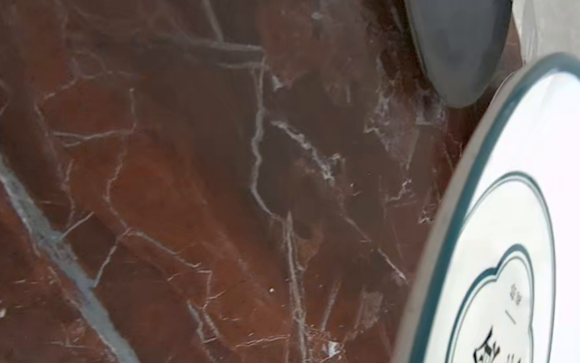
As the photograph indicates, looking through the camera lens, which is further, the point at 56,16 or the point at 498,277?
the point at 56,16

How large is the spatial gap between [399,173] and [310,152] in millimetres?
88

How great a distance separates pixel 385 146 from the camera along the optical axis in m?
0.32

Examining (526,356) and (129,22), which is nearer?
(526,356)

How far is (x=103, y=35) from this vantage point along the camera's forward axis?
0.21 metres

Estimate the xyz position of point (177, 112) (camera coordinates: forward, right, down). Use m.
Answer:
(0.224, -0.048, -0.027)

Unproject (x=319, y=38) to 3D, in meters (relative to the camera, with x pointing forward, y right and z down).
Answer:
(0.278, 0.021, -0.076)

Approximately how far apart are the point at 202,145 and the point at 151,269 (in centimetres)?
5.9

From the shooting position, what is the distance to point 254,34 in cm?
25.0

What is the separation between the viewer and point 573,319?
175mm

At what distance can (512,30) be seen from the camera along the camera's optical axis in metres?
0.44

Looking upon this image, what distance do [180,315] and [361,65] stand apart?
7.15 inches

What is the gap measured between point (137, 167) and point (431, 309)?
169 mm

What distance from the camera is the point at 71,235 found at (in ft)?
0.64

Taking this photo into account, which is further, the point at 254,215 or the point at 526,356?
the point at 254,215

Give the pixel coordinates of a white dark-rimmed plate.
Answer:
[505,341]

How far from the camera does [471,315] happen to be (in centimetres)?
11.7

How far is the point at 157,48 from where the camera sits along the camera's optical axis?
22.0cm
